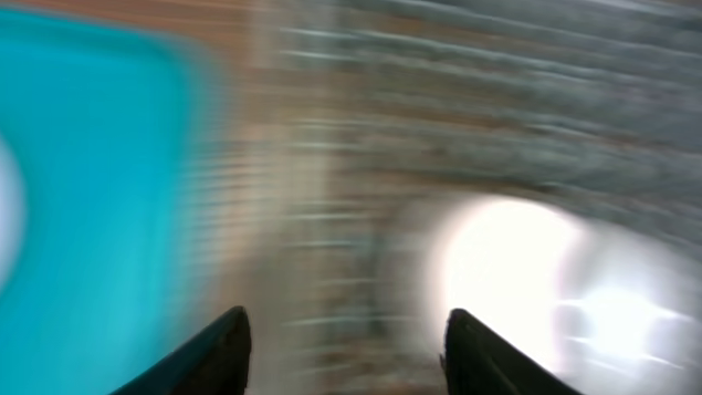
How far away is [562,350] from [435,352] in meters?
0.111

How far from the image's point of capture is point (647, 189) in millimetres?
332

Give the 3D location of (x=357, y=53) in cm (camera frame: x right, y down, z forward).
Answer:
(0.5, -11.4, 28.3)

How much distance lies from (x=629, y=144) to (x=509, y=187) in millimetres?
134

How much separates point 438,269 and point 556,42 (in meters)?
0.223

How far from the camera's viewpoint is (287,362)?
244 mm

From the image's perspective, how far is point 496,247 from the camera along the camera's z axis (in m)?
0.292

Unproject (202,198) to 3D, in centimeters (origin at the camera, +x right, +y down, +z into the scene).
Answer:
(-10.2, 0.1, 24.6)

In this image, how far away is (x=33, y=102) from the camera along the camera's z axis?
8.85 inches

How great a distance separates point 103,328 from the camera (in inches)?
8.61

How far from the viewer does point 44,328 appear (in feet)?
0.689

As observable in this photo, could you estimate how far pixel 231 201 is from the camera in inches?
9.86

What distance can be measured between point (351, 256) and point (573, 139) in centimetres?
22.7

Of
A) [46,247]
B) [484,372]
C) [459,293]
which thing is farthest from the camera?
[459,293]

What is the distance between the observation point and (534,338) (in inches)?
11.27

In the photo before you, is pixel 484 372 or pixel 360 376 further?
pixel 360 376

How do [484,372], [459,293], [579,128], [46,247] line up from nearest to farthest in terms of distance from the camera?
[484,372], [46,247], [459,293], [579,128]

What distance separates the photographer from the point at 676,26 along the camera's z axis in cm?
33.3

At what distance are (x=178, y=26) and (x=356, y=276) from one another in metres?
0.226

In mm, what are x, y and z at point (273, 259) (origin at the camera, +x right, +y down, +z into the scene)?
(-54, 43, 252)

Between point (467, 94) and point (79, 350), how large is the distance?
1.083ft

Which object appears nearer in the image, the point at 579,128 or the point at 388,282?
the point at 388,282
